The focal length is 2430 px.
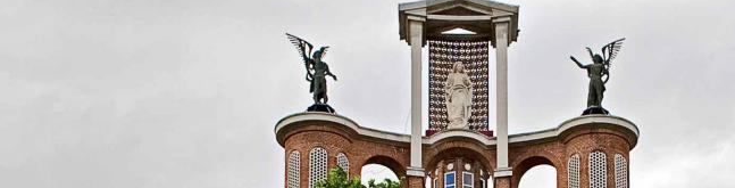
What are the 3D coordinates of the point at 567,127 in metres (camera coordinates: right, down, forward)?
(6.35, 1.05, 77.13)

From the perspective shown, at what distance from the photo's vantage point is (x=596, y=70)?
259 feet

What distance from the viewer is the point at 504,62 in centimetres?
7876

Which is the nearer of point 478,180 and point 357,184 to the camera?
point 357,184

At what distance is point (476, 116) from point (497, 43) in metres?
2.60

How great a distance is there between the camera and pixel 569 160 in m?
77.2

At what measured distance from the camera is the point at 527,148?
257ft

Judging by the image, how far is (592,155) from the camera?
76786 millimetres

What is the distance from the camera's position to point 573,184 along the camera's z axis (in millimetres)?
76750

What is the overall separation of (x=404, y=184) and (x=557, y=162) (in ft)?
16.1

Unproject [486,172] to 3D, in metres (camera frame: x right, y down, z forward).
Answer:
(3.85, 2.53, 78.36)

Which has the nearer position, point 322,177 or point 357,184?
point 357,184

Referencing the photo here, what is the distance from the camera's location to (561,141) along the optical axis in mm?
77633

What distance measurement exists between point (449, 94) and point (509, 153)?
9.99ft

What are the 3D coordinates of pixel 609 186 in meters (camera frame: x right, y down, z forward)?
(7.59, 2.89, 76.14)

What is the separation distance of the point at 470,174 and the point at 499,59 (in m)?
3.85

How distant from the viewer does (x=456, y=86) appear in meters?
79.5

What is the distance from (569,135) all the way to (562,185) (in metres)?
1.62

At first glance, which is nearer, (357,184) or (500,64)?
(357,184)

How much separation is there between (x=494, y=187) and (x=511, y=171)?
788 millimetres

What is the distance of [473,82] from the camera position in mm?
79800
